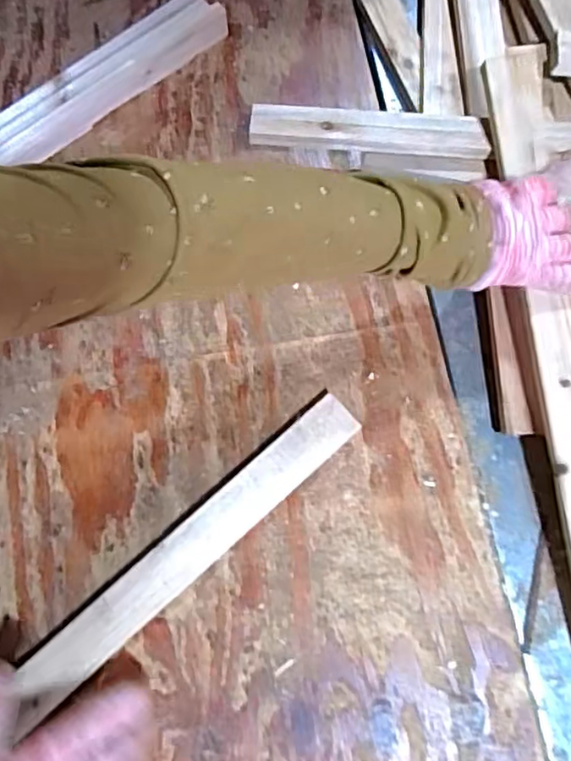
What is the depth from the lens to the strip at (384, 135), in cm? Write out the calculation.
Opposite edges: (248, 123), (487, 140)
Real size across the view ≈ 22.0 cm
Size in the image = √((487 - 248)² + (140 - 123)²) = 240 px
Focal length ≈ 600 px
Distance from the camera = focal length · real size / size in the image = 600 · 22.0 / 240 = 55.0 cm
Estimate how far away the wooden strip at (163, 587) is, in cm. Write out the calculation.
Opposite edges: (21, 702), (344, 406)
Real size across the view ≈ 35.7 cm
Size in the image = √((344 - 21)² + (702 - 406)²) = 438 px
Distance from the camera = focal length · real size / size in the image = 600 · 35.7 / 438 = 48.9 cm
